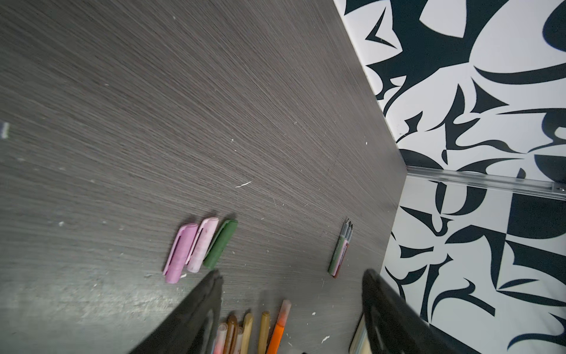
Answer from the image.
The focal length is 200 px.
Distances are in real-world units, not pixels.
the spot at pixel (335, 260) ↔ the spot at pixel (400, 97) distance: 42.7 cm
the spot at pixel (155, 27) ↔ the spot at pixel (465, 314) distance: 93.7 cm
the spot at pixel (395, 32) ↔ the spot at pixel (126, 110) distance: 46.4 cm
farther item, the spot at pixel (155, 27) vs the spot at pixel (465, 314): The spot at pixel (465, 314)
the spot at pixel (335, 260) z-depth: 45.3 cm
the spot at pixel (126, 110) camera range: 17.2 cm
viewer distance to the spot at pixel (395, 32): 39.4 cm
